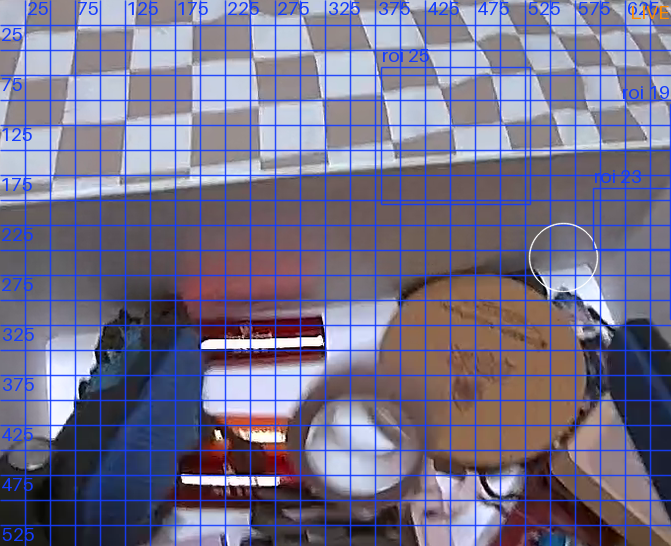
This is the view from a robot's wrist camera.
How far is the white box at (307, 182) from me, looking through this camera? Along the camera's viewing axis, the white box at (307, 182) is 8.0 inches out.
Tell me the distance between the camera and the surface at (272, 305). The camera sees the surface at (272, 305) at a depth of 11.3 inches.
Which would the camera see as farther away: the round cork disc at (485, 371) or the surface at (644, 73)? Out of the round cork disc at (485, 371) and the surface at (644, 73), the one further from the camera is the surface at (644, 73).
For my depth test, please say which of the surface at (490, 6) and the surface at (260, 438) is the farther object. For the surface at (490, 6) versus the surface at (260, 438), the deeper object is the surface at (490, 6).
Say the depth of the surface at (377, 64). The depth of the surface at (377, 64) is 14.8 inches.
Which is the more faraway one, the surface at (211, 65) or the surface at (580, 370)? Of the pair the surface at (211, 65) and the surface at (580, 370), the one farther out is the surface at (211, 65).
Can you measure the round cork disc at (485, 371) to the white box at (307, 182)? The straight-line distance between the round cork disc at (485, 371) and the white box at (307, 182) is 5.0 inches.
